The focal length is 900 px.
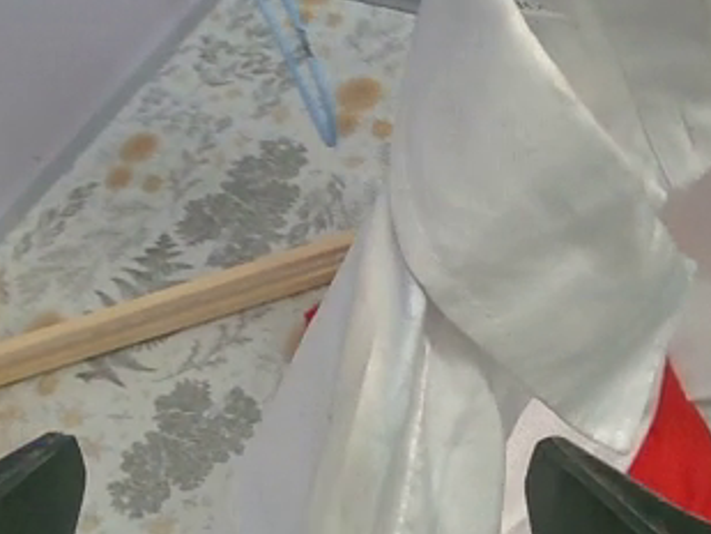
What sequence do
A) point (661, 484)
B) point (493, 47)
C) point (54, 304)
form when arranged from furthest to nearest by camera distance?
1. point (54, 304)
2. point (661, 484)
3. point (493, 47)

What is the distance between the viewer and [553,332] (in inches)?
7.31

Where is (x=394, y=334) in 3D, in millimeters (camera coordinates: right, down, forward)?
(8, 14, 177)

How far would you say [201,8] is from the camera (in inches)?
39.63

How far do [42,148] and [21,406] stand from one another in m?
0.30

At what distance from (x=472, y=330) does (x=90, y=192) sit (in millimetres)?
741

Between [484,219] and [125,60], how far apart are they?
2.815 feet

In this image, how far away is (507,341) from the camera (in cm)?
18.3

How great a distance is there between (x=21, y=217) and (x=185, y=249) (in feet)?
0.61

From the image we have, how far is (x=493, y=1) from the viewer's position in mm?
169

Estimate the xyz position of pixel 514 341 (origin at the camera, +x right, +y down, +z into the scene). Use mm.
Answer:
(32, 15, 183)

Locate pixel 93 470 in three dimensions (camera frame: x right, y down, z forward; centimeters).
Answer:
(-20.2, 15.7, 67.4)

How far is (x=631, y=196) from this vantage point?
17.0 centimetres

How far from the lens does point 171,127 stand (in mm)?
894

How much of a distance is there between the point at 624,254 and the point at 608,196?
16 mm

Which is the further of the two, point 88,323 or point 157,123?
point 157,123

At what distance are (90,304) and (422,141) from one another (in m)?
0.65

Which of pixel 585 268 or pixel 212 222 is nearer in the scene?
pixel 585 268

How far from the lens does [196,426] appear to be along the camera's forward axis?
68.1 centimetres

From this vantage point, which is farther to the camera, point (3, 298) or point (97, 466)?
point (3, 298)

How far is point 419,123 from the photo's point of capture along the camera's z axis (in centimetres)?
18.0

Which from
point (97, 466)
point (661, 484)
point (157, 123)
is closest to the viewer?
point (661, 484)

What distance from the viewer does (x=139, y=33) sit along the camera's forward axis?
0.97m
